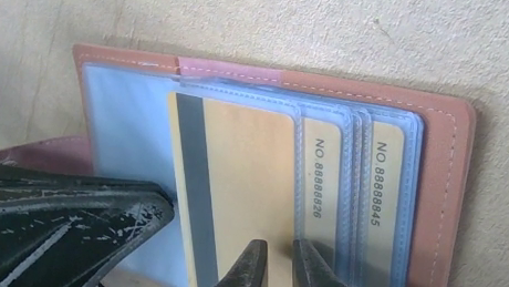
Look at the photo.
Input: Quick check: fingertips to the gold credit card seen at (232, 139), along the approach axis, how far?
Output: The gold credit card seen at (232, 139): 1.9 in.
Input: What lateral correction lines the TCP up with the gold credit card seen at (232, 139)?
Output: It comes to 0.7 in to the left.
